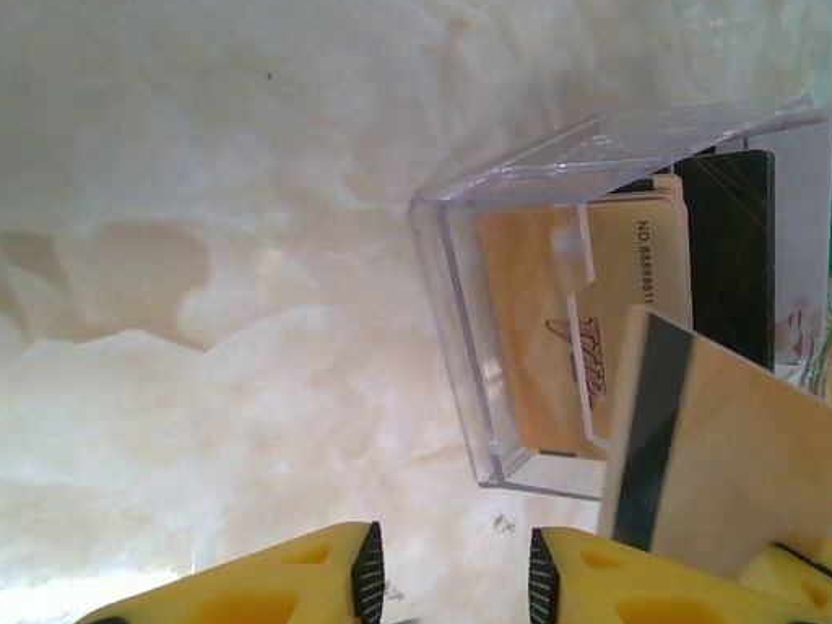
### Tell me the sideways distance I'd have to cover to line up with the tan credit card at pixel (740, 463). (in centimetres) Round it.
right 6

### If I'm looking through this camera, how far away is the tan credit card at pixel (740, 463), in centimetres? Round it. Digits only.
13

